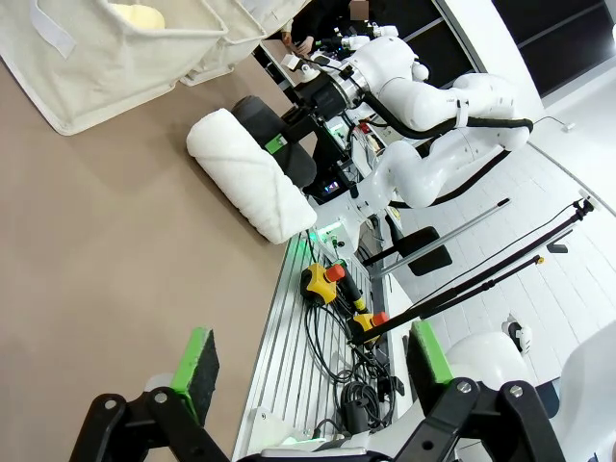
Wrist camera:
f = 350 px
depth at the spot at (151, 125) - 423 millimeters
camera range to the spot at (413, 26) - 3475 millimeters
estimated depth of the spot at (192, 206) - 418 millimeters
